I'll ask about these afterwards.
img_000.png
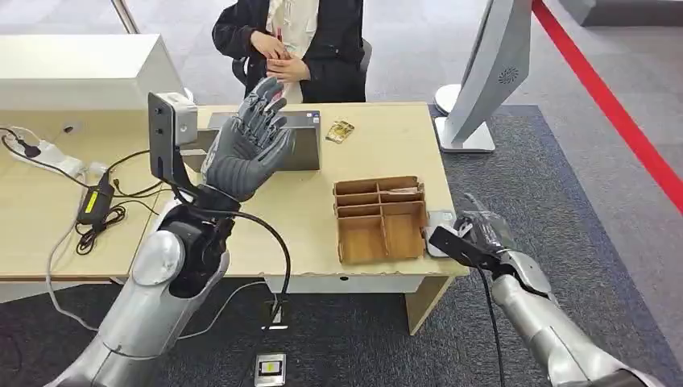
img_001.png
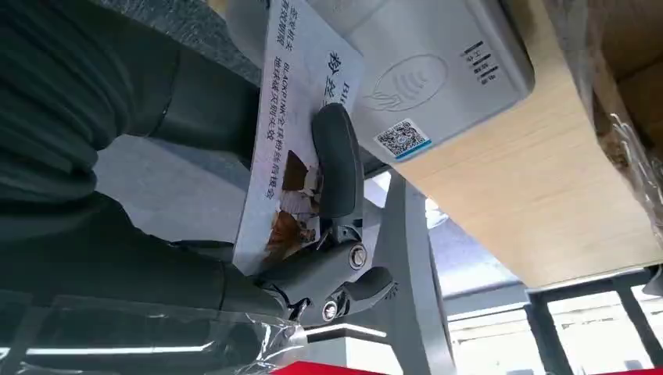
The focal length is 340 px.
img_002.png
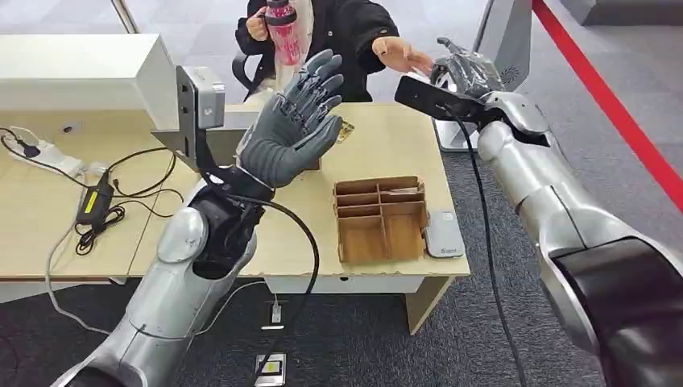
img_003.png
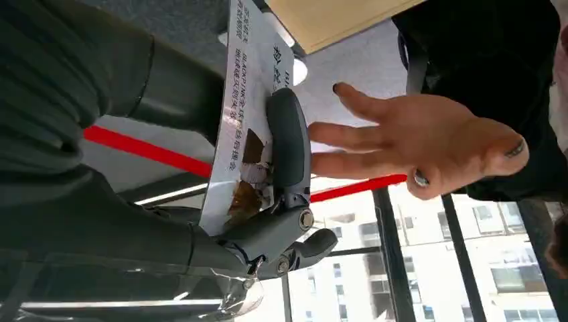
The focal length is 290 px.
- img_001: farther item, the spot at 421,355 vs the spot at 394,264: the spot at 394,264
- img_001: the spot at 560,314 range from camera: 2.86 m
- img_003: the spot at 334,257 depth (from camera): 3.43 m
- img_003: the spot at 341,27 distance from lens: 0.55 m
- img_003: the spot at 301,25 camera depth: 0.53 m
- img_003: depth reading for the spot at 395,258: 2.99 m
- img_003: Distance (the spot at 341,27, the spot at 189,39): 1.23 m
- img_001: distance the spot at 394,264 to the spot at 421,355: 0.33 m
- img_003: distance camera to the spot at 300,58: 1.75 m
